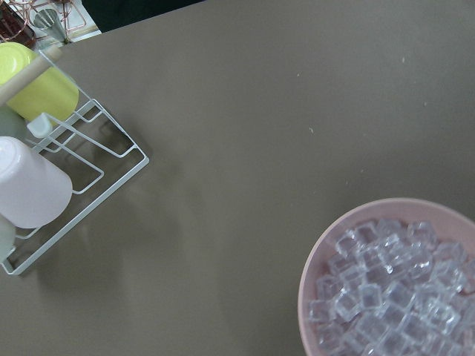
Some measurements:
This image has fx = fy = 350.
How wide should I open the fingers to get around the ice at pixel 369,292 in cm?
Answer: Somewhere near 2.0 cm.
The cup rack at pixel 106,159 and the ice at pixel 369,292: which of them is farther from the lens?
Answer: The cup rack is further.
